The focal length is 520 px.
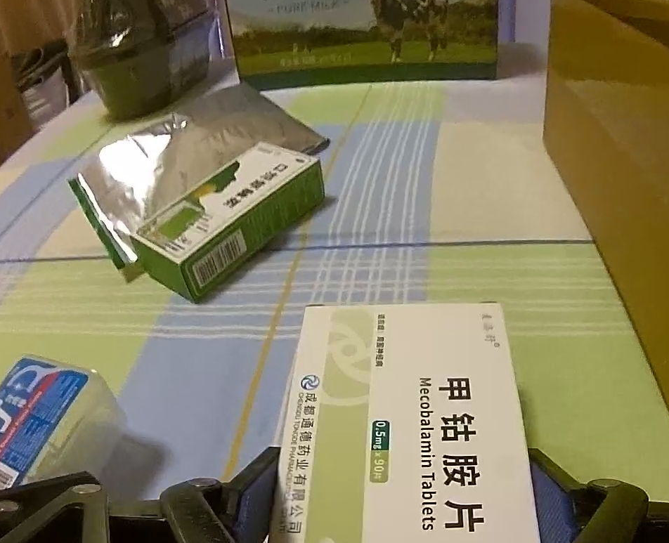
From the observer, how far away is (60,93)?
1377 millimetres

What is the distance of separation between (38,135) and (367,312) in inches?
23.86

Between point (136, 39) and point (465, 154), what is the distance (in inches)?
14.03

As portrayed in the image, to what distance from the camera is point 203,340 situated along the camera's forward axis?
0.261 m

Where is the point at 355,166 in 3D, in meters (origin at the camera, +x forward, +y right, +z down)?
(0.381, 0.014, -0.076)

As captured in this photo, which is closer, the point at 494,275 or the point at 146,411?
the point at 146,411

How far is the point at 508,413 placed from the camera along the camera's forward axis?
129mm

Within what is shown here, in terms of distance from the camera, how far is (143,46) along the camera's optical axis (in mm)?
492

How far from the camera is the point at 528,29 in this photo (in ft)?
3.743

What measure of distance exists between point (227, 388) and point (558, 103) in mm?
277

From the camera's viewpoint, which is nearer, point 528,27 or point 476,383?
point 476,383

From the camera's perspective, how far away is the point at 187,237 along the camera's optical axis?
284mm

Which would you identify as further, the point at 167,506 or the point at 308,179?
the point at 308,179

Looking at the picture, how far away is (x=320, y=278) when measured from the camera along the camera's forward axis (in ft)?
0.941

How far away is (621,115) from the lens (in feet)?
0.708

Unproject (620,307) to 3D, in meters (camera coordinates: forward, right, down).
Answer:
(0.238, 0.143, 0.016)

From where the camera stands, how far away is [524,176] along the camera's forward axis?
347 mm

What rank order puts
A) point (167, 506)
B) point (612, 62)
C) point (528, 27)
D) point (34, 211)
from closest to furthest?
point (167, 506), point (612, 62), point (34, 211), point (528, 27)

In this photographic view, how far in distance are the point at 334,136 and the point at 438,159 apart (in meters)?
0.096

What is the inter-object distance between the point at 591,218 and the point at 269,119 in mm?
236

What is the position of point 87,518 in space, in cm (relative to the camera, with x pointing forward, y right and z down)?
(7.4, -4.2, 3.9)

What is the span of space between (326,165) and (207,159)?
3.57 inches

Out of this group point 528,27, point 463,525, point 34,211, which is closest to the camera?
point 463,525
